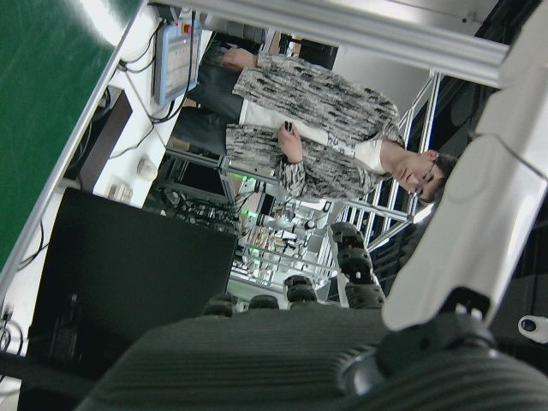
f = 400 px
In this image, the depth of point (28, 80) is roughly 0.9ft.
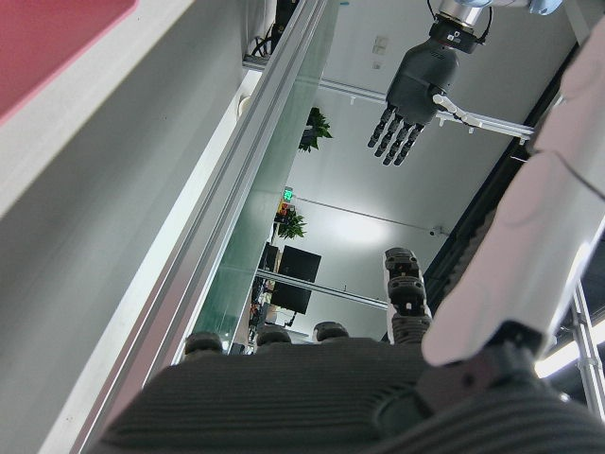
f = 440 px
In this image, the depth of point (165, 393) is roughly 0.3ft.
